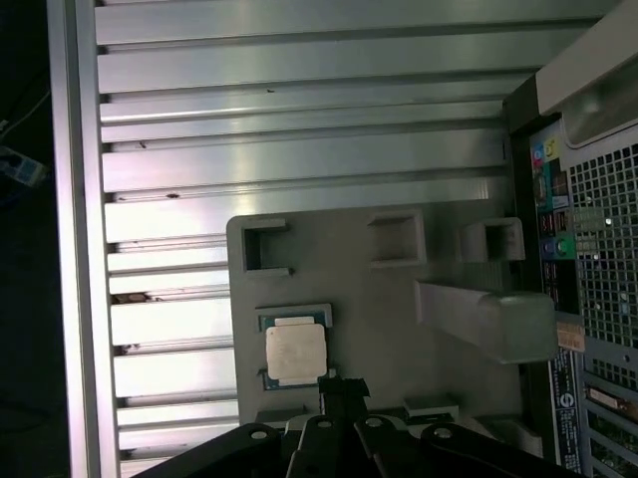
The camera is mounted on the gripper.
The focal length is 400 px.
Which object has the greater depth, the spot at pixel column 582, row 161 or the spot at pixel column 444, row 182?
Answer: The spot at pixel column 444, row 182
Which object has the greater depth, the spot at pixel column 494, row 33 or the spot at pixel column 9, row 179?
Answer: The spot at pixel column 9, row 179
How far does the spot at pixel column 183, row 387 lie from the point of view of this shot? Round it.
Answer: ~30cm
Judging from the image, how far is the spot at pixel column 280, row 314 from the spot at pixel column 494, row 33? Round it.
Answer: ~28cm
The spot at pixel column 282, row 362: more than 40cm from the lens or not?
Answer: No
